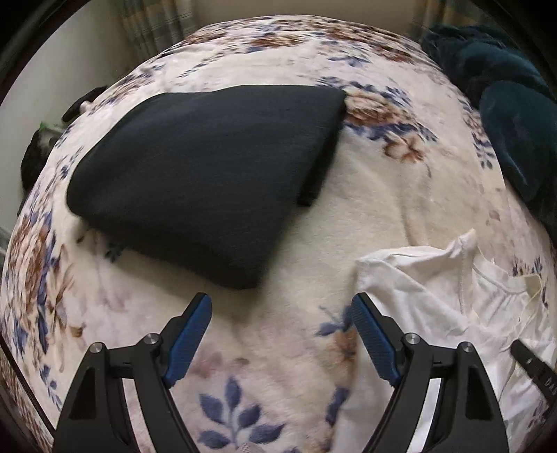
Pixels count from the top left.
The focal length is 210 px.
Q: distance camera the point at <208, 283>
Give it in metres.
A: 0.148
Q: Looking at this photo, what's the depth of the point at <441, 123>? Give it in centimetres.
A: 23.5
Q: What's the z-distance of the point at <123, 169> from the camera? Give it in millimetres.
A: 140
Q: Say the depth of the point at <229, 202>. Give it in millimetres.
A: 132
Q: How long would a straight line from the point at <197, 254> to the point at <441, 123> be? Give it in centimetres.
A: 40.0
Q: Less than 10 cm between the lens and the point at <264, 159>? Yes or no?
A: no
